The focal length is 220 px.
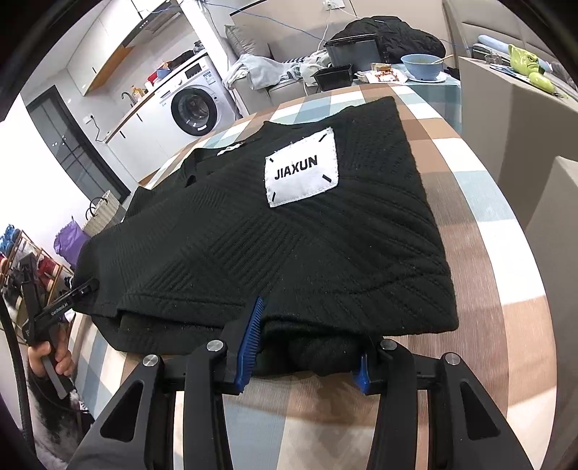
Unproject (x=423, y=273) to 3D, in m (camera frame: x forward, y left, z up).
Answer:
(0.078, -0.050, -0.011)

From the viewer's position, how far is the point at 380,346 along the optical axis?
0.077m

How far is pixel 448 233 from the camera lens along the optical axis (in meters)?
0.141

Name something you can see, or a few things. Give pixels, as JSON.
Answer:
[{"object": "blue bowl", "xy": [423, 67]}, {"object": "white JIAXUN label", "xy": [302, 170]}]

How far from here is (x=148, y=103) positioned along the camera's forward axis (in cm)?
164.6

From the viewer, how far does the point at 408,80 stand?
0.636m

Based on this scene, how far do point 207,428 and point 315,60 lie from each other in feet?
5.616

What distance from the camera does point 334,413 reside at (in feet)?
0.320

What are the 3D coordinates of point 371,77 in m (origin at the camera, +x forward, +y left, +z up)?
(0.685, -0.307, 0.704)

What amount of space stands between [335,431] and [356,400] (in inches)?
0.89

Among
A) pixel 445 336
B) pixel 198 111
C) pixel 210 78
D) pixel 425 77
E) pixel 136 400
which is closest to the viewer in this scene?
pixel 136 400

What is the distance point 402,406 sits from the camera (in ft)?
0.151

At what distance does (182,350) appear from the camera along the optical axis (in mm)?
139

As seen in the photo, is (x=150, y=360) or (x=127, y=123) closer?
(x=150, y=360)

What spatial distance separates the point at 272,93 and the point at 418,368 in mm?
1765

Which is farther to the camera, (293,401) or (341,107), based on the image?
(341,107)

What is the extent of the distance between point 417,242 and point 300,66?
176.8 cm

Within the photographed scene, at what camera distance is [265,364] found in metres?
0.121
